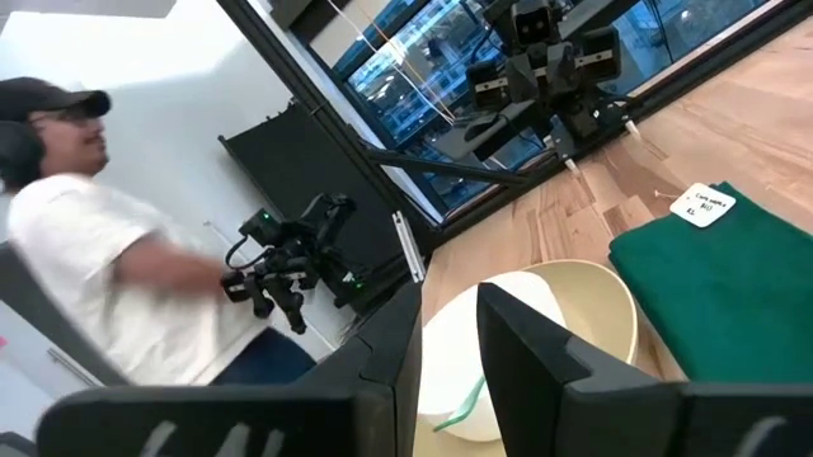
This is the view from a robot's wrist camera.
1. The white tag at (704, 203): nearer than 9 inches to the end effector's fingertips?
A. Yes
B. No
B
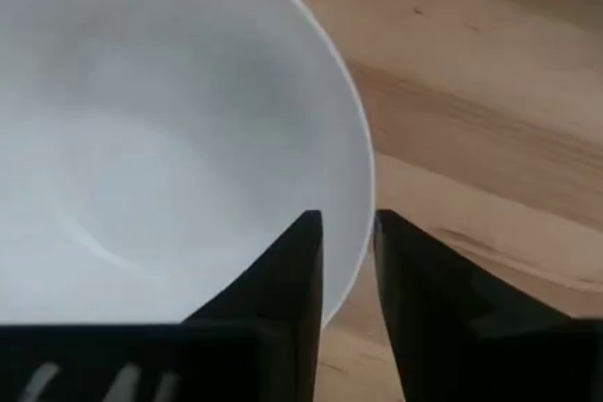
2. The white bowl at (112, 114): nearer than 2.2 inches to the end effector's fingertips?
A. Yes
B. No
B
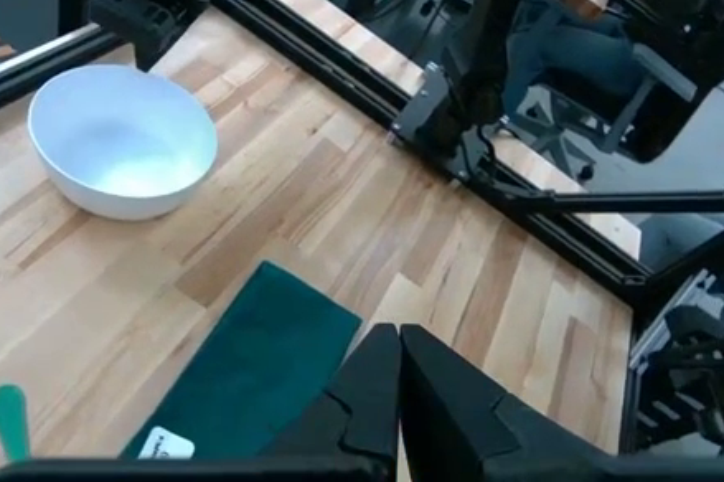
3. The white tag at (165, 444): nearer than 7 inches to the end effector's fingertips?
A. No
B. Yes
A
